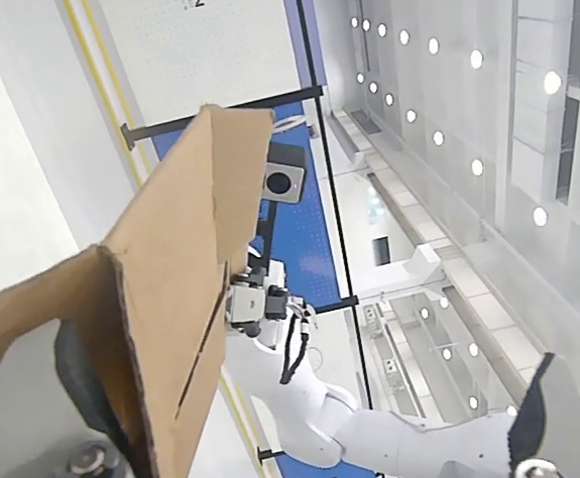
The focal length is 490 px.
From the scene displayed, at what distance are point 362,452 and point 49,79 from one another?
2.270 metres

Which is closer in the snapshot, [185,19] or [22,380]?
[22,380]

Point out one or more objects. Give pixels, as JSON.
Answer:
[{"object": "cardboard", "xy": [185, 262]}]

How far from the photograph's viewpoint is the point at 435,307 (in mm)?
6286

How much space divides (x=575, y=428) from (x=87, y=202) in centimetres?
244.8

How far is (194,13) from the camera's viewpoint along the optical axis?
114.76 inches

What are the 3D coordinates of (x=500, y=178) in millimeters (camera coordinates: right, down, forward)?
(2350, -677, 5477)

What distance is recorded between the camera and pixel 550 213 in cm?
496.1

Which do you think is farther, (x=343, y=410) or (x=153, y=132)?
(x=153, y=132)

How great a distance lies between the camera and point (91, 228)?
7.467 ft

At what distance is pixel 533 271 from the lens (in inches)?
204.05

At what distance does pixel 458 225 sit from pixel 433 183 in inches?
29.51

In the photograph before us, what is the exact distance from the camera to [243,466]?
11.039ft

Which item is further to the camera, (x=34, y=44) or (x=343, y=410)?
(x=34, y=44)

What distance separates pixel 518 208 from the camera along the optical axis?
213.80 inches

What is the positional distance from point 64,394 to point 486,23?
20.067 feet

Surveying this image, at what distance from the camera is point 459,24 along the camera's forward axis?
5.811 meters

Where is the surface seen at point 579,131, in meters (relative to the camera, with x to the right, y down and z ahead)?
(2.606, -0.982, 4.415)
